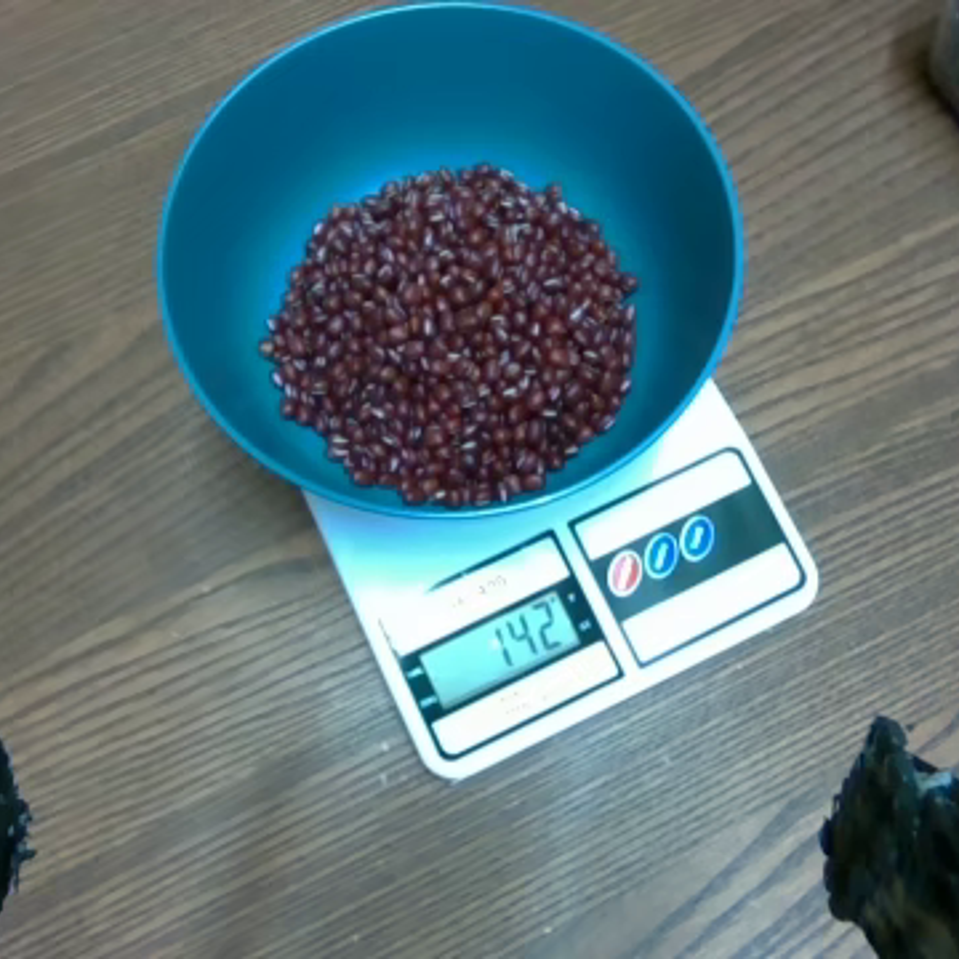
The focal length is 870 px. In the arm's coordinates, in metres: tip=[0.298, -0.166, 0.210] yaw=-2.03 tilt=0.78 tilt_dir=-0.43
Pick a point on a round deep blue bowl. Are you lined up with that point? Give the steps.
Round deep blue bowl: pixel (435, 83)
Spot straight below the gripper: (453, 778)
Error right in the picture ≈ -0.007 m
Error up in the picture ≈ 0.222 m
Picture right, in the arm's axes = (cos(yaw), sin(yaw)) = (cos(-2.03), sin(-2.03)) = (-0.443, -0.896)
Picture up, in the arm's axes = (-sin(yaw), cos(yaw)) = (0.896, -0.443)
Move = error right × picture right + error up × picture up = -0.007 × (-0.443, -0.896) + 0.222 × (0.896, -0.443) = (0.202, -0.092) m
Target = tip + move = (0.298, -0.166) + (0.202, -0.092) = (0.500, -0.258) m
Distance to move = √(0.202² + (-0.092)²) = 0.222 m
Lined up (within 0.02 m)? 0.222 ≥ 0.02, so no
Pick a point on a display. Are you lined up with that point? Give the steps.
Display: pixel (526, 638)
Spot straight below the gripper: (453, 778)
Error right in the picture ≈ 0.024 m
Error up in the picture ≈ 0.046 m
Picture right, in the arm's axes = (cos(yaw), sin(yaw)) = (cos(-2.03), sin(-2.03)) = (-0.443, -0.896)
Picture up, in the arm's axes = (-sin(yaw), cos(yaw)) = (0.896, -0.443)
Move = error right × picture right + error up × picture up = 0.024 × (-0.443, -0.896) + 0.046 × (0.896, -0.443) = (0.031, -0.042) m
Target = tip + move = (0.298, -0.166) + (0.031, -0.042) = (0.329, -0.208) m
Distance to move = √(0.031² + (-0.042)²) = 0.052 m
Lined up (within 0.02 m)? 0.052 ≥ 0.02, so no
